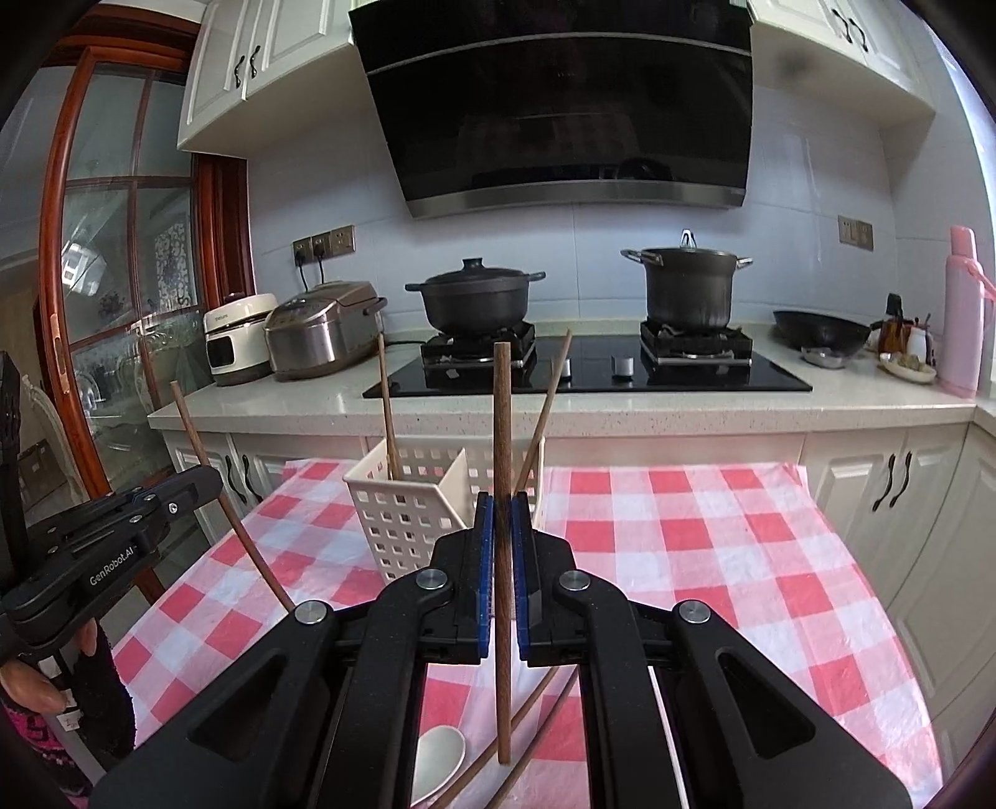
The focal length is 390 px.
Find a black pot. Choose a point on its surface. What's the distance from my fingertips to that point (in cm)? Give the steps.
Where the fingertips would meet: pixel (503, 517), depth ~ 12.9 cm
Black pot: pixel (479, 299), depth ~ 72.6 cm
Ahead = object depth - fingertip depth = 72.6 - 12.9 = 59.7 cm
Right of the fingertips ~ -4.3 cm
Down from the fingertips ~ -25.5 cm
Distance = sqrt(ahead**2 + right**2 + down**2) = sqrt(59.7**2 + (-4.3)**2 + (-25.5)**2) = 65.1 cm
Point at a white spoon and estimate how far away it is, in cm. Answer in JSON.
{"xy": [447, 740], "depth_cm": 18.7}
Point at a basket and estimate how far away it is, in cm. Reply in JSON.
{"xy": [403, 515], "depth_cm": 28.9}
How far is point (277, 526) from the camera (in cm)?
46.4
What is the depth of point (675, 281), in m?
0.658
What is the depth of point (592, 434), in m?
0.524
